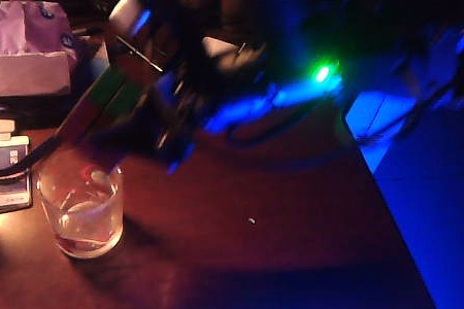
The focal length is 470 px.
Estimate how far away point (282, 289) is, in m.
0.49
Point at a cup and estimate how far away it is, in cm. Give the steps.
Location: (81, 192)
Edge pixels: (42, 202), (122, 202)
Size in the image = 122 - 42 = 80 px
Physical size ≈ 7.6 cm
Depth = focal length * physical size / size in the image = 470 * 7.6 / 80 = 44.6 cm
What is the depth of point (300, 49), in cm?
31.9
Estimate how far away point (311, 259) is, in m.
0.51
